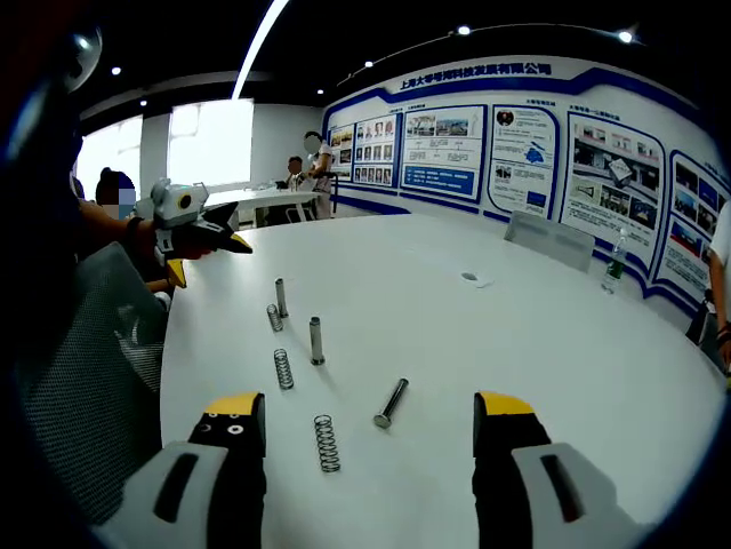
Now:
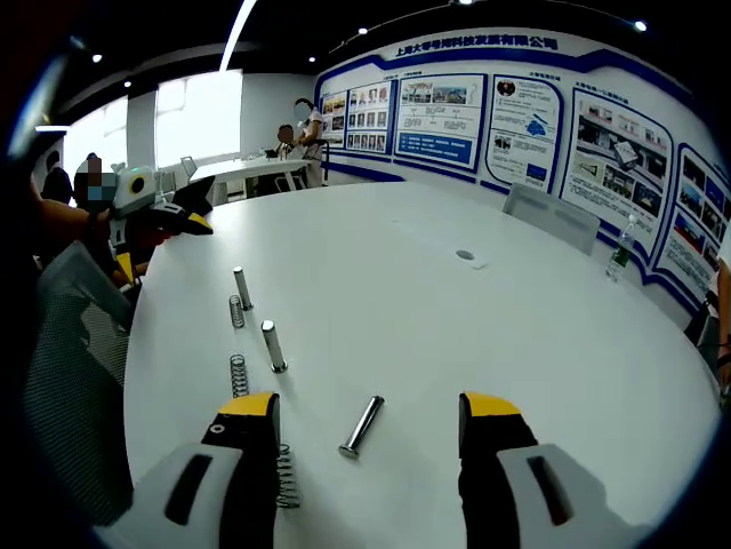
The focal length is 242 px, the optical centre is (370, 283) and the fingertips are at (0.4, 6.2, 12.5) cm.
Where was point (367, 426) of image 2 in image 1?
[394, 400]
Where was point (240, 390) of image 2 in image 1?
[285, 378]
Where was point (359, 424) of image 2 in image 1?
[389, 398]
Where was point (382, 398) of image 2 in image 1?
[406, 380]
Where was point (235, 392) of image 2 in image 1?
[280, 379]
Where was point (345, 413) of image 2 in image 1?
[375, 392]
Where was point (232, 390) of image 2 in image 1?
[277, 378]
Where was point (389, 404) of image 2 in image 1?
[412, 386]
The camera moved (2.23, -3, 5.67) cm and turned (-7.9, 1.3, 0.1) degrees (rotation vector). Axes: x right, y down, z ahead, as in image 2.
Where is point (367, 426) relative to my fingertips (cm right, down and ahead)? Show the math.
Match in image 1: (394, 400)
Lens distortion: too large to triangulate
Depth by eye ≈ 16.5 cm
Right of the camera ≈ -0.2 cm
Down from the camera ≈ 11.1 cm
Offset = (right, down, depth) - fingertips = (-0.2, 11.1, 16.5) - (0.4, 6.2, 12.5) = (-0.6, 4.9, 4.0) cm
Would closing now pinch that exact spot? no
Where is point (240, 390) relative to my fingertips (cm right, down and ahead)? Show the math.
Match in image 1: (285, 378)
Lens distortion: too large to triangulate
Depth by eye ≈ 17.9 cm
Right of the camera ≈ -11.6 cm
Down from the camera ≈ 9.6 cm
Offset = (right, down, depth) - fingertips = (-11.6, 9.6, 17.9) - (0.4, 6.2, 12.5) = (-12.0, 3.4, 5.4) cm
Would closing now pinch that exact spot? no
